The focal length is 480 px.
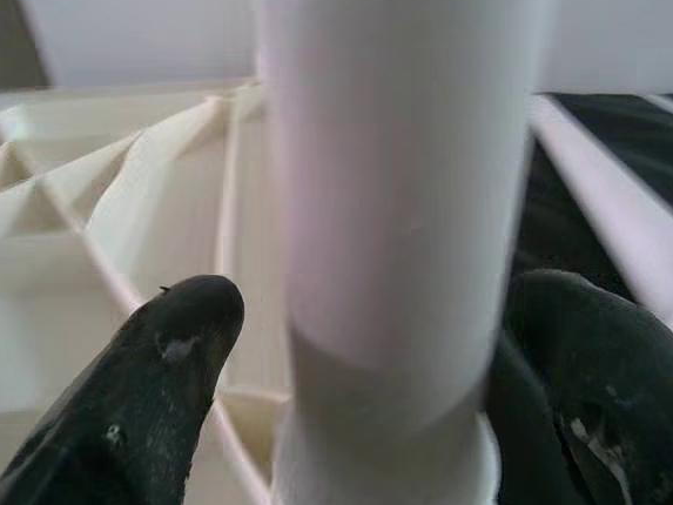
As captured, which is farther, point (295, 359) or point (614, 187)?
point (614, 187)

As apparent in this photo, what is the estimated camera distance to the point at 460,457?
7.6 cm

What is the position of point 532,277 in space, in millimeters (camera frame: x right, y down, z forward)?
(36, 5, 88)

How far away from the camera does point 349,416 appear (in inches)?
2.79

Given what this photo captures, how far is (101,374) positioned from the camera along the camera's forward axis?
0.206ft

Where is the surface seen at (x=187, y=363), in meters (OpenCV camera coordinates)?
(-0.023, 0.017, 0.073)

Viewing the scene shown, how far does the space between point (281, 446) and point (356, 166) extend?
61 millimetres

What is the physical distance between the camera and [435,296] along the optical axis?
0.207 feet

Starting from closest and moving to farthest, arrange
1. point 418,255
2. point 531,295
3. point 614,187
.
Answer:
1. point 418,255
2. point 531,295
3. point 614,187

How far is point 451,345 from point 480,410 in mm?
16

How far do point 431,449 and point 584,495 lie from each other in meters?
0.02

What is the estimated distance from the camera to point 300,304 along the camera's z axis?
0.234ft

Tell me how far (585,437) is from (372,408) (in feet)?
0.10

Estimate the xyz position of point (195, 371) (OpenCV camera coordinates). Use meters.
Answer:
(-0.022, 0.019, 0.075)

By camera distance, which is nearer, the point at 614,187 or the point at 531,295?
the point at 531,295

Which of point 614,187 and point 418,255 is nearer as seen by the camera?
point 418,255

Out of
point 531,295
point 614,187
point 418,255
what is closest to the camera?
point 418,255

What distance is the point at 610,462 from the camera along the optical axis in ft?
0.21

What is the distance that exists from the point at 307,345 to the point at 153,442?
2.5 cm

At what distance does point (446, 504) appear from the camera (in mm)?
76

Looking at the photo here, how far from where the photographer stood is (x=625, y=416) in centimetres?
6.3

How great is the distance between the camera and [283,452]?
0.09 m
